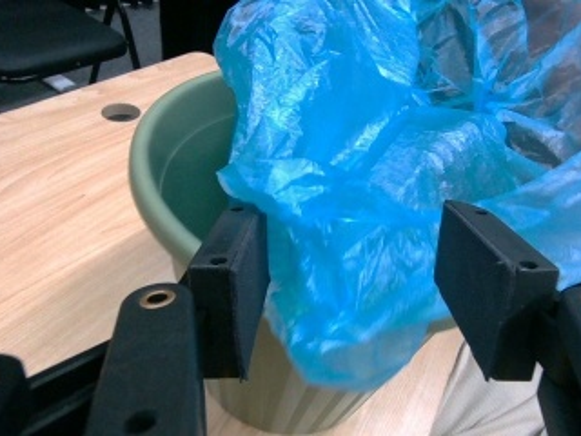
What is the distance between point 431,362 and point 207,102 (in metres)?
0.29

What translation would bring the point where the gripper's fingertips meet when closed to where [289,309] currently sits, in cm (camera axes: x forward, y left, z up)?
(0.4, 1.8, -2.0)

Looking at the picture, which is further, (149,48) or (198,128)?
(149,48)

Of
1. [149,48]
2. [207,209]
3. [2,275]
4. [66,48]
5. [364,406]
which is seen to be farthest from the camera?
[149,48]

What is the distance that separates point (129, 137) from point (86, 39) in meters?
0.73

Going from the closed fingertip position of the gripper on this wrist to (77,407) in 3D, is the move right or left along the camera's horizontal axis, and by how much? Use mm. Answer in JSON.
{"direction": "left", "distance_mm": 52}

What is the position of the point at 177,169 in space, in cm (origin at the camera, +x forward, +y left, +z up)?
(23.8, 6.7, 2.9)

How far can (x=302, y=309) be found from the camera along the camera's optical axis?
0.372 ft

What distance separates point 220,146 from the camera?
0.27m

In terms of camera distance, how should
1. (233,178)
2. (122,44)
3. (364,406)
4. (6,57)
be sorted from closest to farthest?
(233,178) → (364,406) → (6,57) → (122,44)

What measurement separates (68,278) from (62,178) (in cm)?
14.1

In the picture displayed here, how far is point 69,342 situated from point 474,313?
0.33m

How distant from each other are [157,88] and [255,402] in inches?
20.47

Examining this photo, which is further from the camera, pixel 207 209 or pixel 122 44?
pixel 122 44

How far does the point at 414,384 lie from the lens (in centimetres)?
33.3

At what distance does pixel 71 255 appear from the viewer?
1.238 feet

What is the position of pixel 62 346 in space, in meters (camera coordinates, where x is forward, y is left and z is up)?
(0.316, 0.176, -0.100)

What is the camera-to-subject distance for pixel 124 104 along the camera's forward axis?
57.3 cm

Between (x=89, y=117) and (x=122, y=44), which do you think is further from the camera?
(x=122, y=44)

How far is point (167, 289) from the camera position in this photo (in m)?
0.07

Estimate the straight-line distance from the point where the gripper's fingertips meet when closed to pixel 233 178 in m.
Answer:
0.04

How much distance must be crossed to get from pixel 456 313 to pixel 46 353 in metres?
0.32

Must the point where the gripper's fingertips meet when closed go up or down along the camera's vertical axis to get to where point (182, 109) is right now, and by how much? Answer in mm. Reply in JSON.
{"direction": "up", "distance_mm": 70}

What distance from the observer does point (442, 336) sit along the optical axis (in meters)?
0.37

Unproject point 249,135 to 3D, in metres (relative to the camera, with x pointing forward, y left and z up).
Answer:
(0.117, 0.012, 0.024)

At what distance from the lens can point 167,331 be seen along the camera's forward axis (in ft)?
0.21

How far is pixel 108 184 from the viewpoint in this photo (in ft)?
1.48
